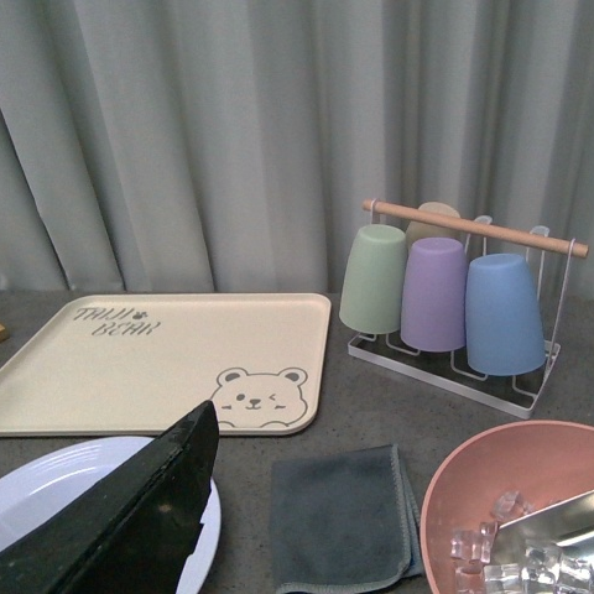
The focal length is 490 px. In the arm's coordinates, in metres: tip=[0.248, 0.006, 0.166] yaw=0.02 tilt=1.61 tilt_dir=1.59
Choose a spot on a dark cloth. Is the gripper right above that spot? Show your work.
Dark cloth: pixel (345, 512)
Spot straight below the gripper: below the image
Error right in the image ≈ -0.038 m
Error up in the image ≈ 0.203 m
Image right, in the arm's axes = (cos(yaw), sin(yaw)) = (cos(0.02), sin(0.02)) = (1.000, 0.020)
Image up, in the arm's axes = (-sin(yaw), cos(yaw)) = (-0.020, 1.000)
Move = error right × image right + error up × image up = -0.038 × (1.000, 0.020) + 0.203 × (-0.020, 1.000) = (-0.042, 0.202) m
Goal = tip + move = (0.248, 0.006) + (-0.042, 0.202) = (0.206, 0.208) m
Distance to move = √((-0.042)² + 0.202²) = 0.206 m
Lined up (within 0.02 m)? 0.206 ≥ 0.02, so no
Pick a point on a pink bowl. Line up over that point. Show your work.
Pink bowl: pixel (520, 495)
Spot straight below the gripper: below the image
Error right in the image ≈ 0.101 m
Error up in the image ≈ 0.189 m
Image right, in the arm's axes = (cos(yaw), sin(yaw)) = (cos(0.02), sin(0.02)) = (1.000, 0.020)
Image up, in the arm's axes = (-sin(yaw), cos(yaw)) = (-0.020, 1.000)
Move = error right × image right + error up × image up = 0.101 × (1.000, 0.020) + 0.189 × (-0.020, 1.000) = (0.097, 0.191) m
Goal = tip + move = (0.248, 0.006) + (0.097, 0.191) = (0.345, 0.197) m
Distance to move = √(0.097² + 0.191²) = 0.214 m
Lined up already (within 0.02 m)? 0.214 ≥ 0.02, so no
